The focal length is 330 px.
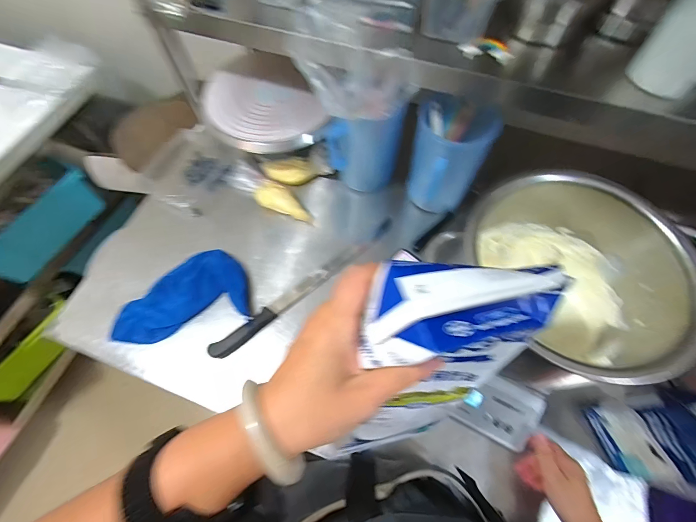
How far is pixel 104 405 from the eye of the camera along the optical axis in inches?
52.17

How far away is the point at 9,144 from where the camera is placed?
81.2 cm

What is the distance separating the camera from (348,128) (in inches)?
23.00

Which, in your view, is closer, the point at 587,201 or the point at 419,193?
the point at 587,201

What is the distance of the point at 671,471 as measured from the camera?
0.42m

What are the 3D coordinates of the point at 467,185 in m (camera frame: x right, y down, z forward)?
(0.227, -0.144, 0.617)

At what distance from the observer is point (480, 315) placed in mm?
194

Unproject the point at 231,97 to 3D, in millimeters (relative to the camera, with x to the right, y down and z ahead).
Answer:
(-242, -339, 676)

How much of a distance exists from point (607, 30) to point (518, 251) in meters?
0.38

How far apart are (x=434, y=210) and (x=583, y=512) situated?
512 mm

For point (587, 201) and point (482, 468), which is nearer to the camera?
point (587, 201)

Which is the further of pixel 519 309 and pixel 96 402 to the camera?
pixel 96 402

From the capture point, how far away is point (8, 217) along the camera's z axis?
3.029ft

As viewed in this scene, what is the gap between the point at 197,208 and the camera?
2.244 feet

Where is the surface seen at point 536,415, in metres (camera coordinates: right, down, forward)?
(0.278, 0.228, 0.481)

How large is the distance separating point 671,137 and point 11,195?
1592 millimetres

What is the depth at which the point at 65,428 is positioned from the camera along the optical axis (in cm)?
125.1

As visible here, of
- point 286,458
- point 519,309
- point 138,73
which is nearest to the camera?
point 286,458

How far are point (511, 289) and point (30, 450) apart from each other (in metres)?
1.73

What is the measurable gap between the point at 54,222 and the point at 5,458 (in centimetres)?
86.0

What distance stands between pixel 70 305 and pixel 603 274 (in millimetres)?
893

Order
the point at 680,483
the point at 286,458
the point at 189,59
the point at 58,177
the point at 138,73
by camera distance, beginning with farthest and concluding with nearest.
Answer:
the point at 138,73, the point at 58,177, the point at 189,59, the point at 680,483, the point at 286,458

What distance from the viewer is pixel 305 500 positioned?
0.39 meters
